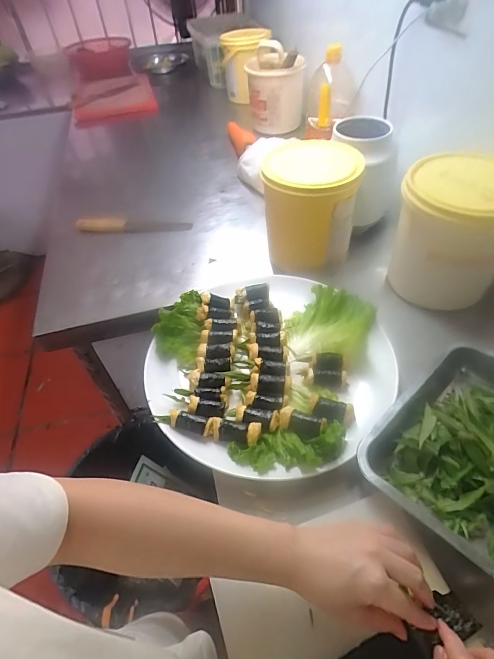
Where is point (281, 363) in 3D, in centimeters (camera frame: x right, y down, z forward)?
(4.9, 4.8, 54.3)

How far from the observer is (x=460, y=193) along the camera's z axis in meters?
0.50

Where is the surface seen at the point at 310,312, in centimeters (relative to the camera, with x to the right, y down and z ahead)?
(10.0, -2.7, 60.1)

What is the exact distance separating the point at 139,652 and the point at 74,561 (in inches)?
3.76

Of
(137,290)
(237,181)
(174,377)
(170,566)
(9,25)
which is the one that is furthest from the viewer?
(9,25)

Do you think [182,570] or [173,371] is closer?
[182,570]

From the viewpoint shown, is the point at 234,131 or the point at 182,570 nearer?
the point at 182,570

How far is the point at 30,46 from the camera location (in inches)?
60.37

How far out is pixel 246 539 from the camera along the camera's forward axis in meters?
0.33

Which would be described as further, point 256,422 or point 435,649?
point 256,422

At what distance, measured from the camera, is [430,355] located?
0.53 metres

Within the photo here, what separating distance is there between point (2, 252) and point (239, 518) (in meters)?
2.19

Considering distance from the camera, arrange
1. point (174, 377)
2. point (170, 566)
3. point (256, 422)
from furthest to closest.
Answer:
point (174, 377)
point (256, 422)
point (170, 566)

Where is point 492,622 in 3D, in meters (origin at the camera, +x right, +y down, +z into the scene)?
(0.251, 0.299, 0.391)

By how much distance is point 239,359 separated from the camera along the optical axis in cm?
56.5

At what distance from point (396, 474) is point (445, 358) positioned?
170 mm

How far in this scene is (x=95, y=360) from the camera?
2.674 feet

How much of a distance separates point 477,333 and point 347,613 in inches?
18.67

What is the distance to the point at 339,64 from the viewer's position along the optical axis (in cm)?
84.0

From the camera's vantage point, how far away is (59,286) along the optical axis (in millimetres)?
764

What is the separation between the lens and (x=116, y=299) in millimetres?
729

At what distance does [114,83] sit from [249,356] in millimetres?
1405

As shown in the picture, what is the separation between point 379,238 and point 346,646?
2.351 feet
